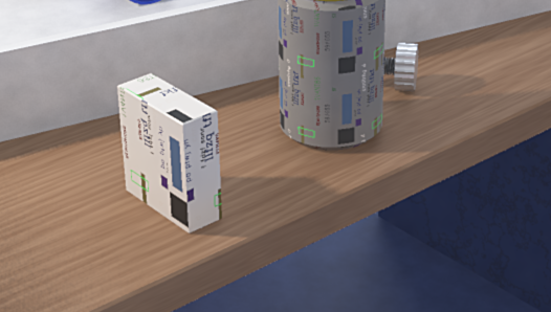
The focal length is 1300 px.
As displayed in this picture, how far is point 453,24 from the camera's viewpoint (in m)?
1.16

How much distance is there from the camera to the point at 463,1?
1.15 metres

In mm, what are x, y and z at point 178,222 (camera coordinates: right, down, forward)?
(-67, 46, 891)

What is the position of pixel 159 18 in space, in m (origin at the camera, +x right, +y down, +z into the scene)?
(-0.091, -0.109, 1.017)

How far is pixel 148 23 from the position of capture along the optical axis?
1.01m

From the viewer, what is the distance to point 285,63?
37.83 inches

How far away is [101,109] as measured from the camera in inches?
40.55

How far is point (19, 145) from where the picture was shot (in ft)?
3.27

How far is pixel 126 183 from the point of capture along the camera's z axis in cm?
93.2

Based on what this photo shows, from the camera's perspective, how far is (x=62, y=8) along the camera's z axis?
47.97 inches

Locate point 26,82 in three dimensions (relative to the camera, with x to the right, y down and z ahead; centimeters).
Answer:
(-19.1, -5.7, 98.9)

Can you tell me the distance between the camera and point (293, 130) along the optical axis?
3.217ft
